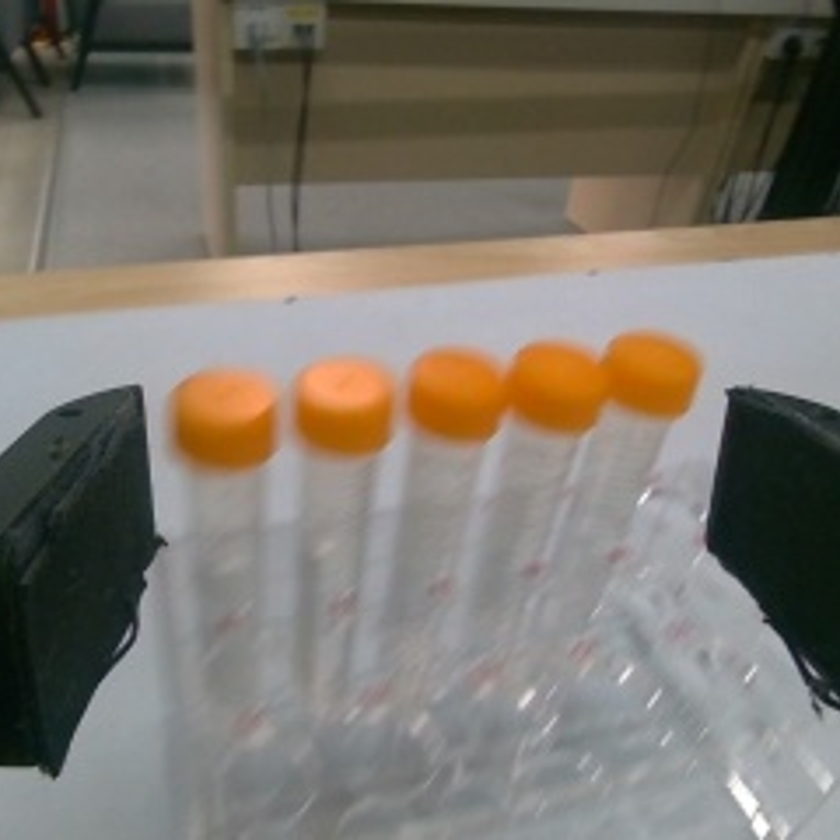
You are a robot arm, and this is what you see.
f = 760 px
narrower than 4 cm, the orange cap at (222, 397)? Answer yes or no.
yes
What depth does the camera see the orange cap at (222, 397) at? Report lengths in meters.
0.145
